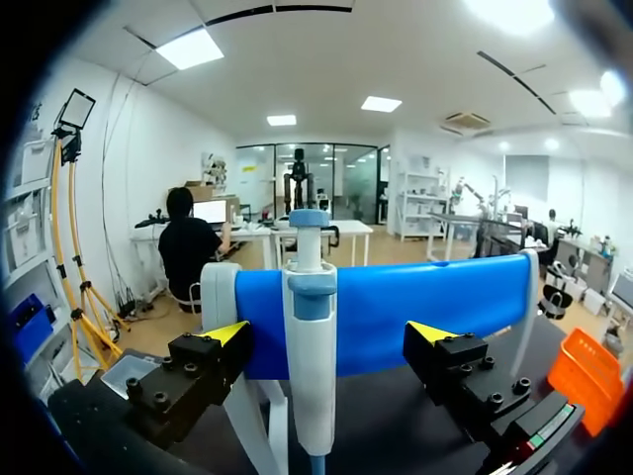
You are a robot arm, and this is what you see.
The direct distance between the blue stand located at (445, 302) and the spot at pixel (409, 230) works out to 451.8 centimetres.
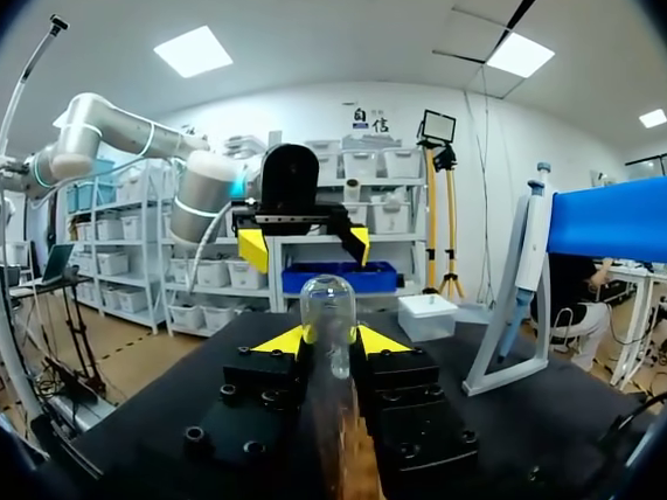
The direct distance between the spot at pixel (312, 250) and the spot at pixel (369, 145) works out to 116.7 centimetres.
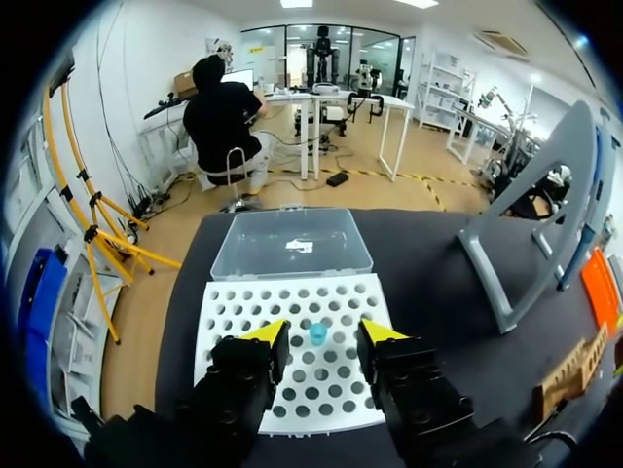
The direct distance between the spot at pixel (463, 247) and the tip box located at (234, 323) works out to 30.8 centimetres.
